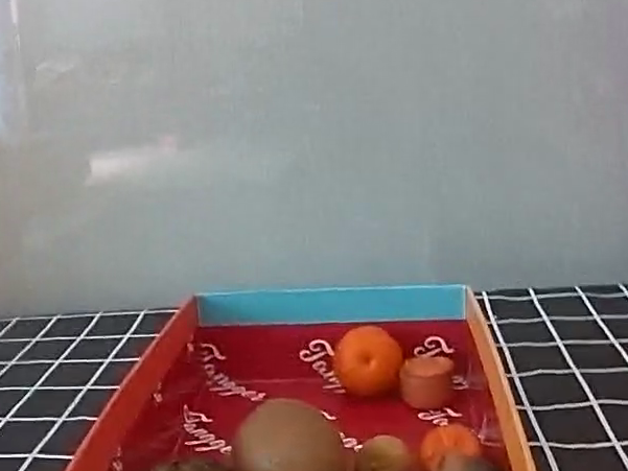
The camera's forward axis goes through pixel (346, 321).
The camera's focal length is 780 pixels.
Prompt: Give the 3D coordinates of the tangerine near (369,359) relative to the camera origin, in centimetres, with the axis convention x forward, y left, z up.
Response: 43.7, -1.7, -1.2

